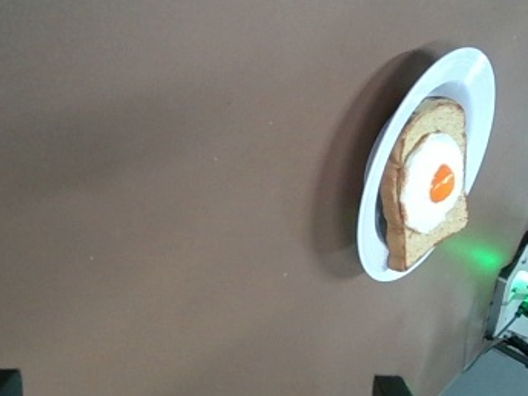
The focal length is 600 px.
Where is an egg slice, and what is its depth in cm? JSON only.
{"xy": [433, 165], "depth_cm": 51.3}
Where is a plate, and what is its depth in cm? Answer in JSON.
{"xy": [461, 77], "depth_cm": 51.3}
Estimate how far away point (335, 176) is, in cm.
48.0
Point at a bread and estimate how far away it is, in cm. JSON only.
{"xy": [440, 115], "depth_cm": 51.7}
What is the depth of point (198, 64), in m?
0.331
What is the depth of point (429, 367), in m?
0.857
